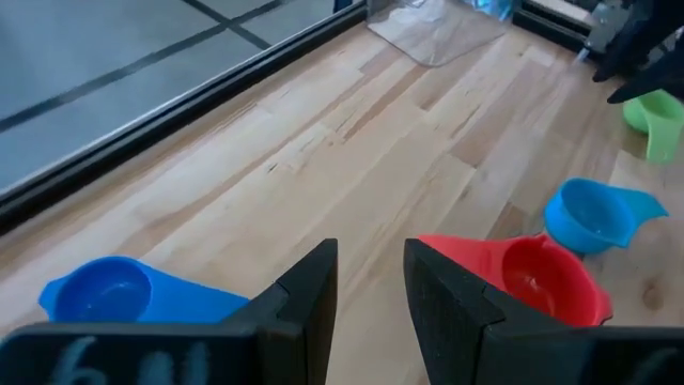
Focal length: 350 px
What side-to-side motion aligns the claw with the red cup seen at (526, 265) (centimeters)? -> 13.9 centimeters right
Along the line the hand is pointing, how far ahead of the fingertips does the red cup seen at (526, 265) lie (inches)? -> 5.9 inches
